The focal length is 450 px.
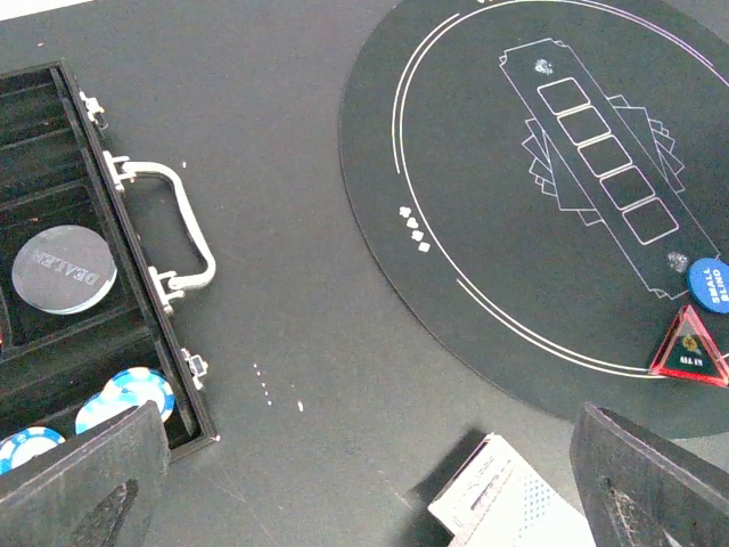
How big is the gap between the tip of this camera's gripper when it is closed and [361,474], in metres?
0.215

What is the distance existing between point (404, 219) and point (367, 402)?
0.143 m

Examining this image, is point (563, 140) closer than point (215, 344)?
No

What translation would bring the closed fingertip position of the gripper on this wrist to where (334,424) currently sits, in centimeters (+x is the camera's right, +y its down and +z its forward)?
(-2.2, 6.5, 20.1)

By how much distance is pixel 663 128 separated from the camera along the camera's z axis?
1.407 feet

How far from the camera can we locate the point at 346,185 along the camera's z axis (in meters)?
0.356

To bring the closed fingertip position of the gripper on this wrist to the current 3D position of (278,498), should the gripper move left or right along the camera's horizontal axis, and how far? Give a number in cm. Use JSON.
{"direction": "left", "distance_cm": 5.5}

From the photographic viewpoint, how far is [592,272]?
14.26 inches

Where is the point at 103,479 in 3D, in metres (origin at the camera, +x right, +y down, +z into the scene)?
(-0.044, 0.034, 0.075)

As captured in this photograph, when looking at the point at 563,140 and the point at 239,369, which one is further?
the point at 563,140

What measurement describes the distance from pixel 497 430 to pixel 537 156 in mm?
237

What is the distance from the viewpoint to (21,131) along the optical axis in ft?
1.039

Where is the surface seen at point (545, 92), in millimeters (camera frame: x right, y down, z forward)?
(170, -174, 421)

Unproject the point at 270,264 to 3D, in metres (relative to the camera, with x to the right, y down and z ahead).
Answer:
(-0.070, -0.009, 0.327)

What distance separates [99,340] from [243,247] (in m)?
0.110

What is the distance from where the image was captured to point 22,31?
363mm

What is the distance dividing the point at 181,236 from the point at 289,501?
19.6cm

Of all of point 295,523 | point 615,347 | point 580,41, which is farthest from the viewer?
point 580,41

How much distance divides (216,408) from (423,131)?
0.897 feet

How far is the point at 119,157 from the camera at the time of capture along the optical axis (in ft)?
1.010

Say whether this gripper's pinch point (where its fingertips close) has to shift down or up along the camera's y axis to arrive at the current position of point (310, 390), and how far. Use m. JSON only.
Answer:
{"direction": "down", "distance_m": 0.043}

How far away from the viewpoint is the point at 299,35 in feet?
1.315

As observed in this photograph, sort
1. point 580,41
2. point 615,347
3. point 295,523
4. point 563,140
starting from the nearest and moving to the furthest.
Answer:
point 295,523
point 615,347
point 563,140
point 580,41

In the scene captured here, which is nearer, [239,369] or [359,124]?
[239,369]

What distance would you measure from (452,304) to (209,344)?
6.94 inches

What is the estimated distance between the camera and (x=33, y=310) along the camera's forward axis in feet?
0.934

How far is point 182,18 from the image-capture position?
0.389 metres
